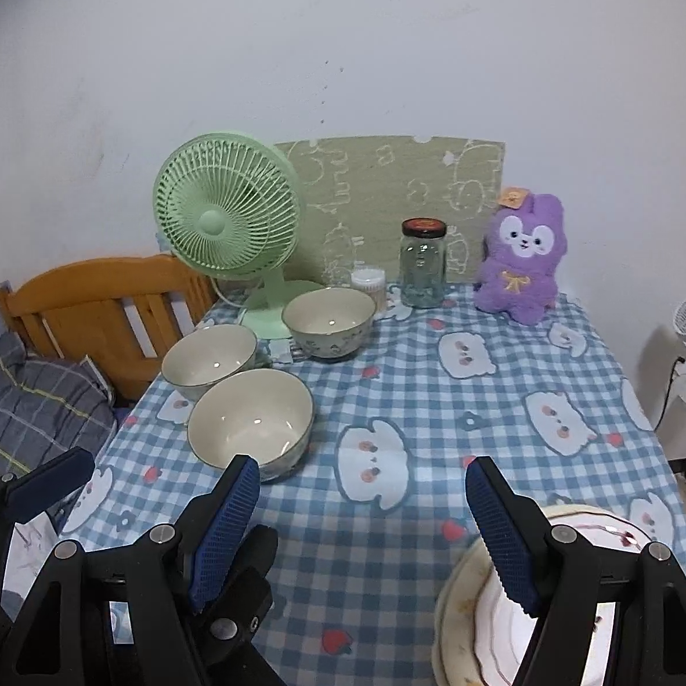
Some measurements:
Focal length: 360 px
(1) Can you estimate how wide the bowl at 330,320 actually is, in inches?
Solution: My estimate is 4.7 in.
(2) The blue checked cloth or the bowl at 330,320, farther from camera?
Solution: The bowl is the farther one.
